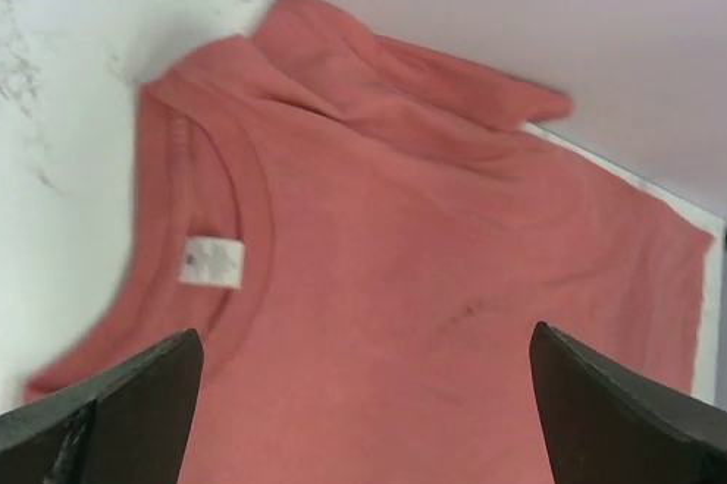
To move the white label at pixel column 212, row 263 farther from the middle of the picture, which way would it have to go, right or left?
left
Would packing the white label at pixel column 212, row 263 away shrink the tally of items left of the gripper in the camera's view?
yes
